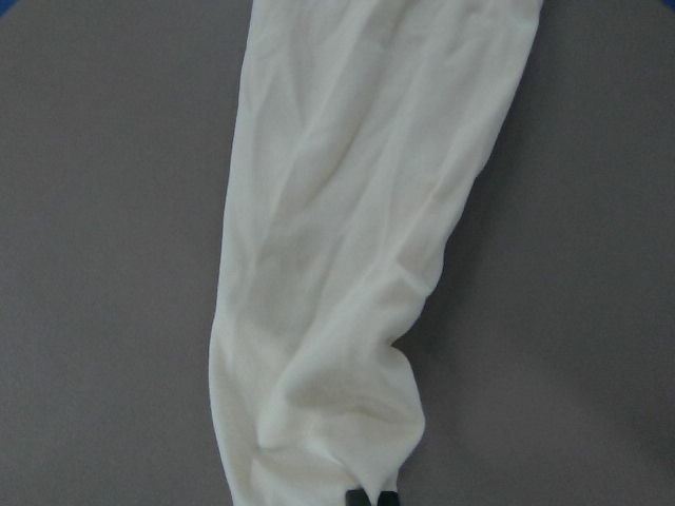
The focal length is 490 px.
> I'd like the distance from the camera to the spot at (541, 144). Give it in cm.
Approximately 20.0 centimetres.
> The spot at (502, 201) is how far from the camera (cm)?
Approximately 19.8 centimetres.
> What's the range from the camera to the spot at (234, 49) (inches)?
Approximately 8.4 inches.
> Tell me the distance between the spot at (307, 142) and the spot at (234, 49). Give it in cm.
Approximately 5.8 centimetres.
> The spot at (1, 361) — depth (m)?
Approximately 0.199 metres.
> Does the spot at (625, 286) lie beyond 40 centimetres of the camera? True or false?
False.
